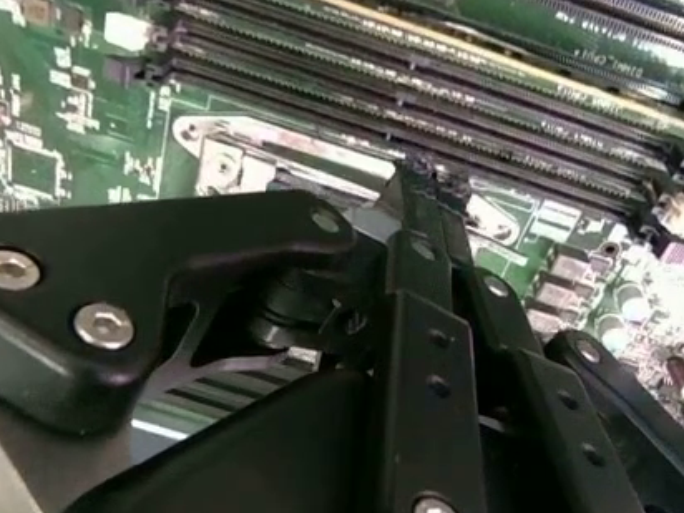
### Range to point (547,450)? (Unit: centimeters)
8.1

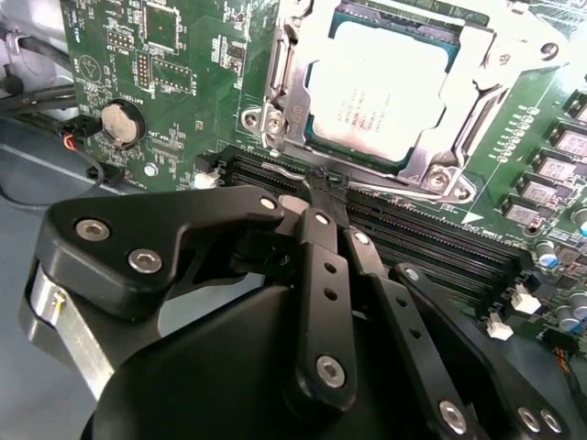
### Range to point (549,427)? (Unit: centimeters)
7.7

